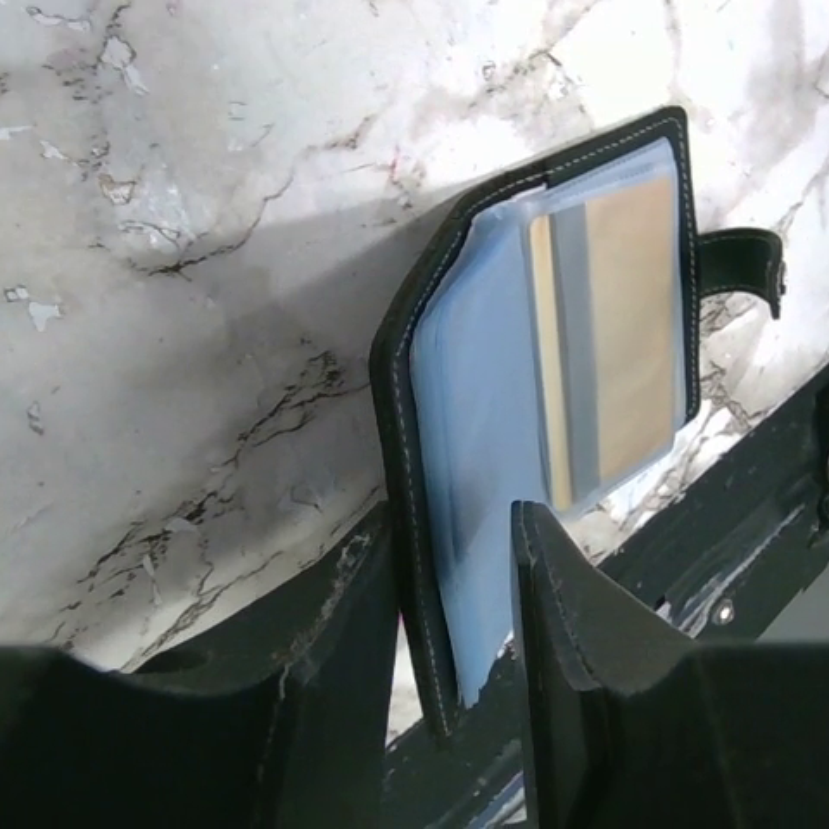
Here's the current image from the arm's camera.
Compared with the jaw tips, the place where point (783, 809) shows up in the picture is lower.
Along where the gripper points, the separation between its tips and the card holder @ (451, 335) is 34 mm.
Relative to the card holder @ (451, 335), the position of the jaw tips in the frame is lower.
